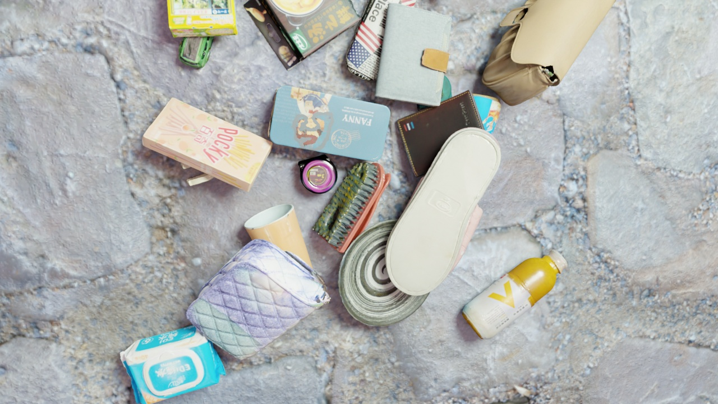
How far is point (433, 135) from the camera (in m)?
0.76
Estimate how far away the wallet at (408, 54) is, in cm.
74.0
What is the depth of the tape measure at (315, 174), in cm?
78.4
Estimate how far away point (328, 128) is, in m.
0.73
